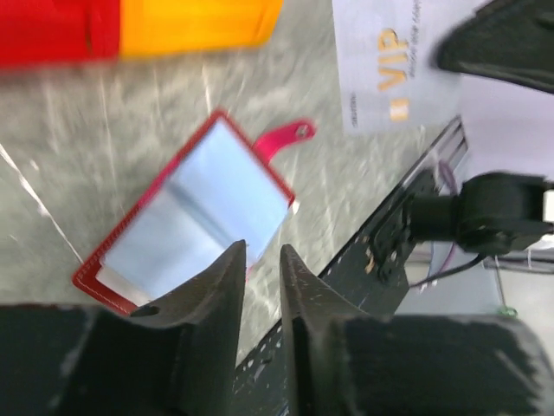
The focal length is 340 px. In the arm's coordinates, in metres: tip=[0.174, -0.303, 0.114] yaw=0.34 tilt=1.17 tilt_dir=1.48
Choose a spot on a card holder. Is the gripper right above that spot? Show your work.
Card holder: at (218, 195)
Where the gripper would land: (162, 248)
Offset right in the picture ≈ 0.040 m
Offset up in the picture ≈ 0.039 m
Picture right, in the arm's axes = (cos(yaw), sin(yaw)) = (cos(0.34), sin(0.34)) = (0.943, 0.333)
Picture up, in the arm's axes = (-sin(yaw), cos(yaw)) = (-0.333, 0.943)
Move = offset right * picture right + offset up * picture up = 0.040 * (0.943, 0.333) + 0.039 * (-0.333, 0.943) = (0.025, 0.050) m
Goal = tip + move = (0.174, -0.303) + (0.025, 0.050) = (0.199, -0.253) m
Distance to move = sqrt(0.025^2 + 0.050^2) = 0.056 m
Lined up (within 0.02 m)? 0.056 >= 0.02, so no
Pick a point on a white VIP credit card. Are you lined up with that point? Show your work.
White VIP credit card: at (395, 88)
Where the gripper would land: (162, 248)
Offset right in the picture ≈ 0.042 m
Offset up in the picture ≈ 0.075 m
Picture right, in the arm's axes = (cos(yaw), sin(yaw)) = (cos(0.34), sin(0.34)) = (0.943, 0.333)
Picture up, in the arm's axes = (-sin(yaw), cos(yaw)) = (-0.333, 0.943)
Move = offset right * picture right + offset up * picture up = 0.042 * (0.943, 0.333) + 0.075 * (-0.333, 0.943) = (0.015, 0.085) m
Goal = tip + move = (0.174, -0.303) + (0.015, 0.085) = (0.189, -0.218) m
Distance to move = sqrt(0.015^2 + 0.085^2) = 0.086 m
Lined up (within 0.02 m)? 0.086 >= 0.02, so no
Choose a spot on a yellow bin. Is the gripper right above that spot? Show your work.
Yellow bin: at (157, 26)
Where the gripper would land: (162, 248)
Offset right in the picture ≈ -0.028 m
Offset up in the picture ≈ 0.122 m
Picture right, in the arm's axes = (cos(yaw), sin(yaw)) = (cos(0.34), sin(0.34)) = (0.943, 0.333)
Picture up, in the arm's axes = (-sin(yaw), cos(yaw)) = (-0.333, 0.943)
Move = offset right * picture right + offset up * picture up = -0.028 * (0.943, 0.333) + 0.122 * (-0.333, 0.943) = (-0.067, 0.106) m
Goal = tip + move = (0.174, -0.303) + (-0.067, 0.106) = (0.107, -0.197) m
Distance to move = sqrt((-0.067)^2 + 0.106^2) = 0.125 m
Lined up (within 0.02 m)? 0.125 >= 0.02, so no
